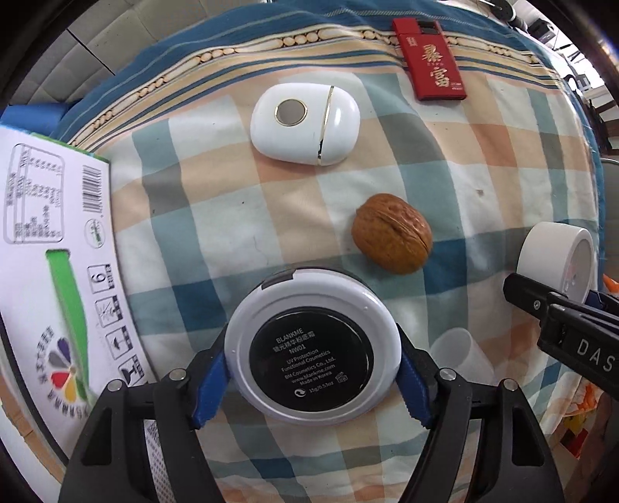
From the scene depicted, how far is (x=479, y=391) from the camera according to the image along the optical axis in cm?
6.1

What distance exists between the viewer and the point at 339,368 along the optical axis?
84 mm

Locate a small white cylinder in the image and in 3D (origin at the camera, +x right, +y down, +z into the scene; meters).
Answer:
[460,354], at (0.085, 0.052, 0.108)

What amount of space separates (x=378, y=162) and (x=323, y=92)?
0.149ft

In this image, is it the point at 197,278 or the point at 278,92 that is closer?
the point at 278,92

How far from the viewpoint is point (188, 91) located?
0.337 feet

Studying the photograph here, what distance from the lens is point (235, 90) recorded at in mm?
104

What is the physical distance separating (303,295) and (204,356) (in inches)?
1.87

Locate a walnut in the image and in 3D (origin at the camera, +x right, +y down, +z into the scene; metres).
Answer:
(392,233), at (0.035, -0.013, 0.098)

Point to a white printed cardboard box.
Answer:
(50,271)

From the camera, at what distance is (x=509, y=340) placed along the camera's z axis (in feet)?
0.400

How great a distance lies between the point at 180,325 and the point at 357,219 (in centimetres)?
11.7

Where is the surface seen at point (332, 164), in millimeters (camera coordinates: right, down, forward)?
(10, -49, 110)

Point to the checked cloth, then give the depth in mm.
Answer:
(217, 217), 117 mm

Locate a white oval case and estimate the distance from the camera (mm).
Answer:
(306, 124), 96 mm

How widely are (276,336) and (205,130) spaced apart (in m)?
0.115

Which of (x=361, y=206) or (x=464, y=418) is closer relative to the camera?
(x=464, y=418)

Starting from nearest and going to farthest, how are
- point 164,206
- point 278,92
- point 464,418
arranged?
point 464,418
point 278,92
point 164,206

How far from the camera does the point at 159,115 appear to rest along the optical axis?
10.6cm

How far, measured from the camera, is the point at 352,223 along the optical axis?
0.381 ft

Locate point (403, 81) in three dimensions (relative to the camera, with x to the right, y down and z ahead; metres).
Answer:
(0.055, -0.109, 0.103)

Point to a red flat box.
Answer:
(430, 58)

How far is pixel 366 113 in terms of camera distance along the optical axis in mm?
106
